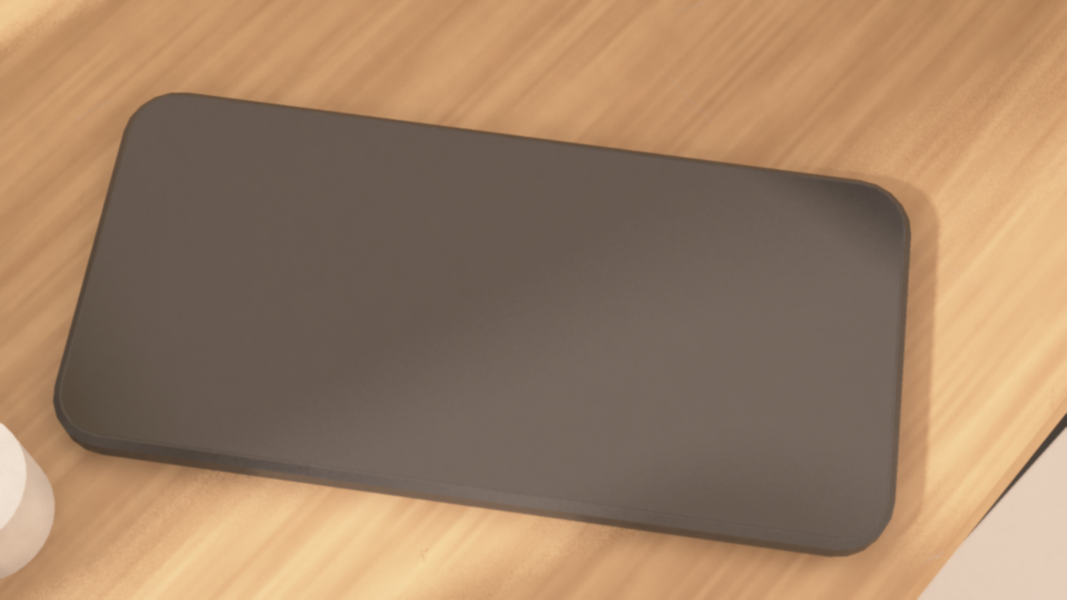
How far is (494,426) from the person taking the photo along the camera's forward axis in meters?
0.324

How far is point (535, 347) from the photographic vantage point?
0.330 metres

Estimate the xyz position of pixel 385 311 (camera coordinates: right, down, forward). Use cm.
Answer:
(-2.9, 0.2, 33.3)

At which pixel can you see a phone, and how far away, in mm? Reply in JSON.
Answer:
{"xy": [496, 323], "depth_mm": 332}

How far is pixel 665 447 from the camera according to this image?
32.2 cm

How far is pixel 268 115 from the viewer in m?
0.350

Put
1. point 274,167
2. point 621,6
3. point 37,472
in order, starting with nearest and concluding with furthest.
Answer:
1. point 37,472
2. point 274,167
3. point 621,6

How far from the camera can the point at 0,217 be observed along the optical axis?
1.145 feet

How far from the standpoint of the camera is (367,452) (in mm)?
321

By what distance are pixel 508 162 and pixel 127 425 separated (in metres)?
0.091

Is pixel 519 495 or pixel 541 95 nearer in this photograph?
pixel 519 495

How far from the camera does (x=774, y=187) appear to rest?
13.56 inches

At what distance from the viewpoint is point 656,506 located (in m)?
0.318

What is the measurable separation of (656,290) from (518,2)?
0.077 metres

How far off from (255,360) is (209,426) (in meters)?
0.016

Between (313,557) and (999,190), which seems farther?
(999,190)

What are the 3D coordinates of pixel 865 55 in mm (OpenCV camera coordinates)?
(71, -53, 367)

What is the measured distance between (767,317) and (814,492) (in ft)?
0.118
